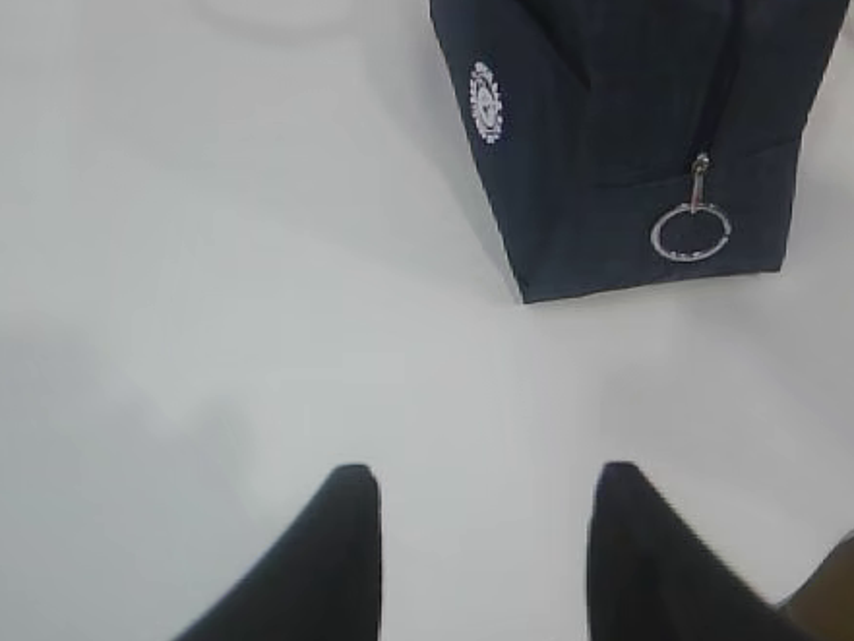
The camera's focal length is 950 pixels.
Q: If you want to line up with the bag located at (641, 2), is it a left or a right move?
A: Hmm, right.
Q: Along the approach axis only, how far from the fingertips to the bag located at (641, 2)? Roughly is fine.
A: The bag located at (641, 2) is 0.22 meters ahead.
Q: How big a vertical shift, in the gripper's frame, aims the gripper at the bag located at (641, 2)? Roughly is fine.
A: Moving 0.05 meters up aligns it.
